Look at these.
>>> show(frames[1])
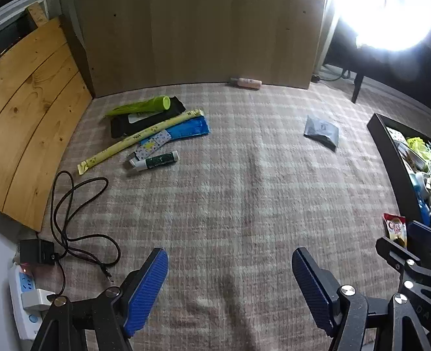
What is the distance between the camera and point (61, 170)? Roughly 13.5 inches
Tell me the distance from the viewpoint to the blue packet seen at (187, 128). Roughly 14.9 inches
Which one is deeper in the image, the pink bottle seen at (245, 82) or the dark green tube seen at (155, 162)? The pink bottle
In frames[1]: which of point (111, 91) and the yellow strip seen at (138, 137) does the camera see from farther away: Point (111, 91)
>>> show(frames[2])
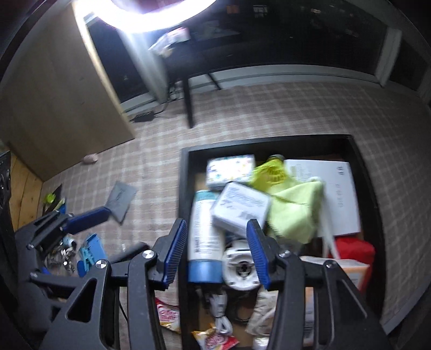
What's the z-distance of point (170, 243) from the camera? Roughly 3.4 inches
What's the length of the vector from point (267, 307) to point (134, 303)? Roughly 7.0 inches
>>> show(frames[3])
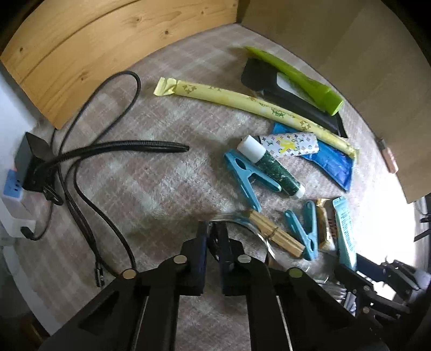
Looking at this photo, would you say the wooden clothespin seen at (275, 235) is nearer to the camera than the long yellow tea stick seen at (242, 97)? Yes
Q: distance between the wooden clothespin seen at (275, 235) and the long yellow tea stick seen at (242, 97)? Roughly 5.2 inches
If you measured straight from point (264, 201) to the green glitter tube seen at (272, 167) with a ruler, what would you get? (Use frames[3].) Roughly 1.2 inches
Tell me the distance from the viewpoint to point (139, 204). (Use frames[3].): Roughly 5.2 inches
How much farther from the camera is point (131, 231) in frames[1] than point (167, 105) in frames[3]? 4.9 inches
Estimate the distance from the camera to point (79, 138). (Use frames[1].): Roughly 15.4 inches
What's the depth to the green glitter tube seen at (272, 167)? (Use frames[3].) Roughly 5.2 inches
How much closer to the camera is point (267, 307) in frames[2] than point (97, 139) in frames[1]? 9.2 inches
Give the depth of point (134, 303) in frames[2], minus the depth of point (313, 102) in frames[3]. -4.5 inches
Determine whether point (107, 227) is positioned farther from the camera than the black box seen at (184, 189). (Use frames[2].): Yes
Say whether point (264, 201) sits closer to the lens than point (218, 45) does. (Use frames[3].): Yes
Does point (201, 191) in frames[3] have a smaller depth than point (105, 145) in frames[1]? Yes
